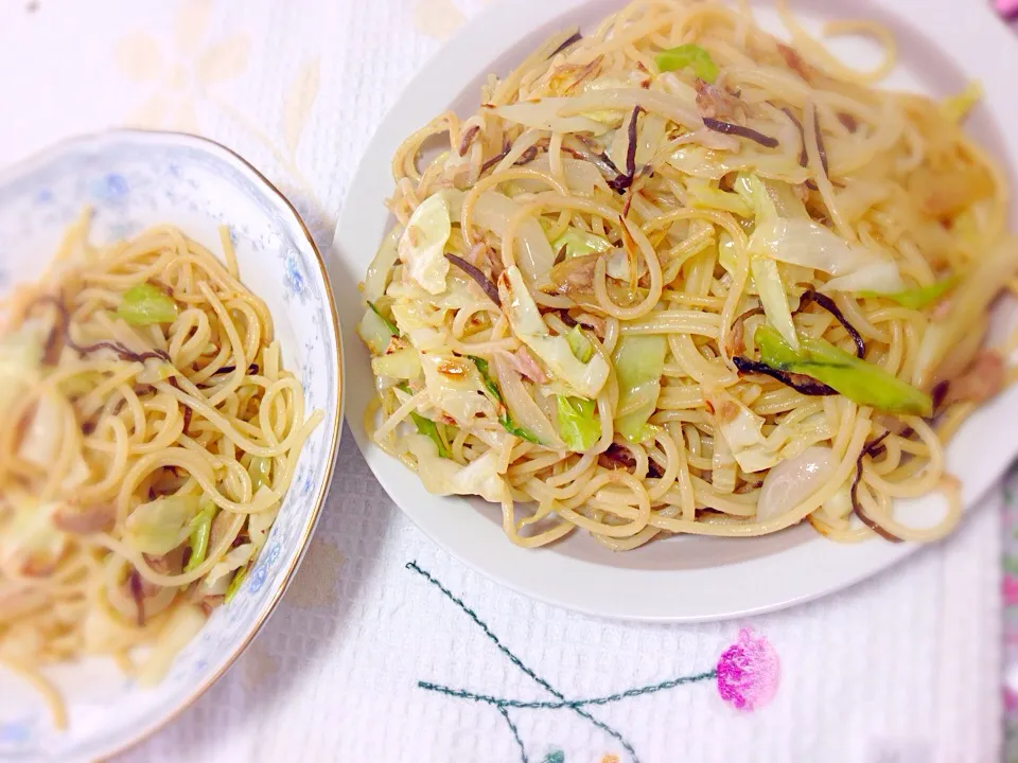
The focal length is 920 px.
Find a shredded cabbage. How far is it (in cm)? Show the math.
Pixel: (842, 374)
Endpoints: (755, 338), (931, 410)
Size in pixels = sqrt((931 - 755)^2 + (410 - 338)^2) = 190 px
Actual size: about 5.7 cm
Depth = focal length * actual size / size in pixels = 920 * 5.7 / 190 = 27.6 cm
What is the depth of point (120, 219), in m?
0.329
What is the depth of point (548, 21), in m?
0.328
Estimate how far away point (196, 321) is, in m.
0.328
